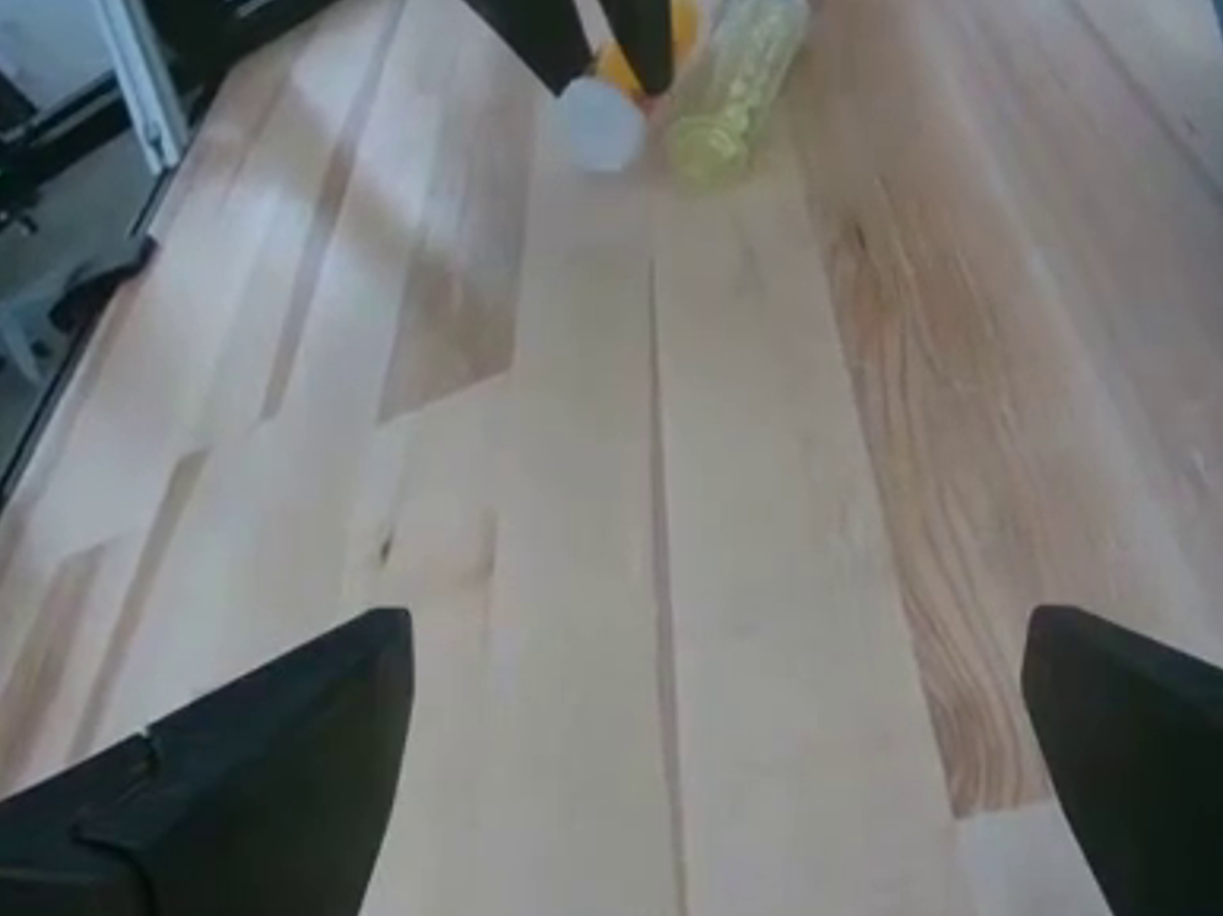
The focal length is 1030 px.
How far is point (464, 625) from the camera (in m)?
0.23
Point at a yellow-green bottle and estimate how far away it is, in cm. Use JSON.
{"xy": [730, 93], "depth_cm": 28.9}
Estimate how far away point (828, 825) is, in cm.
16.1
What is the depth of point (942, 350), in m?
0.21
